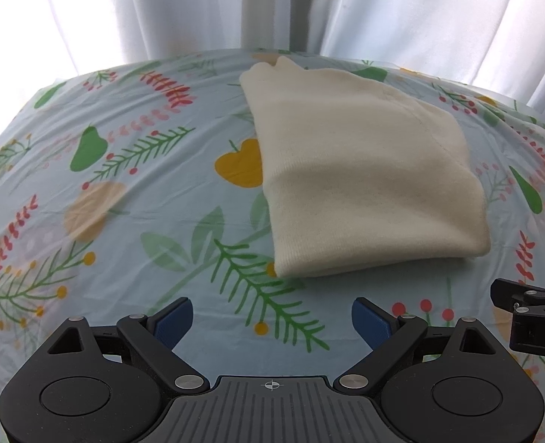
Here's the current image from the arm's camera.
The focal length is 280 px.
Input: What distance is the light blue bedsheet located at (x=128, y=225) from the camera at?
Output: 0.235 meters.
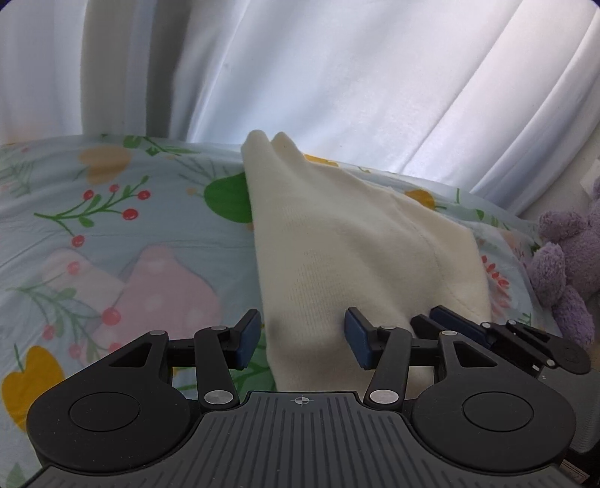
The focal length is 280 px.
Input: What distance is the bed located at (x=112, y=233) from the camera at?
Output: 0.187 meters.
